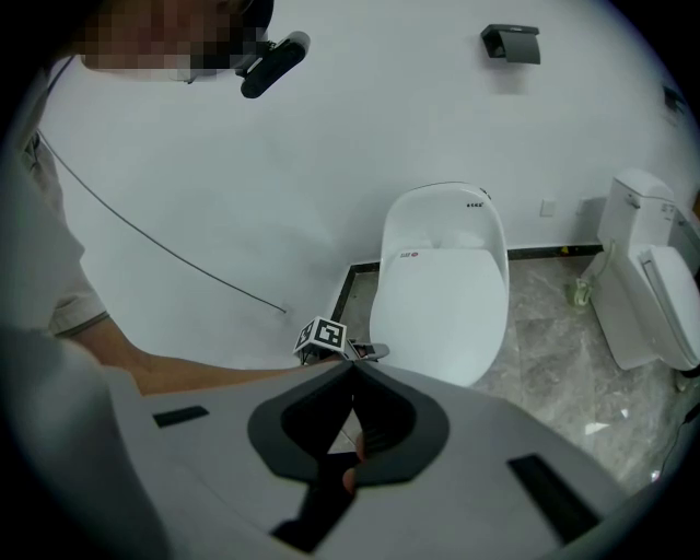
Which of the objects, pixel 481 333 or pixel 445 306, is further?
pixel 445 306

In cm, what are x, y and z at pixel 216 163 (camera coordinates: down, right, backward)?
(-45.7, -52.8, -44.9)

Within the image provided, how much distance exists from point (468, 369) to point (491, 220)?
1.337ft

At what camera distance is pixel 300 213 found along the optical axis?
2.751 ft

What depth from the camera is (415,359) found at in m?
0.372

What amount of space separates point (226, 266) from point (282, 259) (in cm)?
26.1

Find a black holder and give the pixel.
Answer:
(513, 43)

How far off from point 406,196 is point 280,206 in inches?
22.86

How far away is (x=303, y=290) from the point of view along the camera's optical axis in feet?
2.788

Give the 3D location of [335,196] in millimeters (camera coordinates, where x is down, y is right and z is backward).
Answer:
(-459, -92, -830)

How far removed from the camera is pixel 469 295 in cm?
37.8

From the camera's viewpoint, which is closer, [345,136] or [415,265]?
[415,265]

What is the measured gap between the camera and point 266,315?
65.5cm

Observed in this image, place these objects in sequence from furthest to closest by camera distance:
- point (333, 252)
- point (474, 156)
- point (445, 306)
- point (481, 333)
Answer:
point (333, 252), point (474, 156), point (445, 306), point (481, 333)

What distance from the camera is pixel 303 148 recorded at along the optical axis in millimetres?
646

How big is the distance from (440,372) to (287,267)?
73.3cm

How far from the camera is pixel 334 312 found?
1053 mm

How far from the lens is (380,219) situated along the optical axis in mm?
869
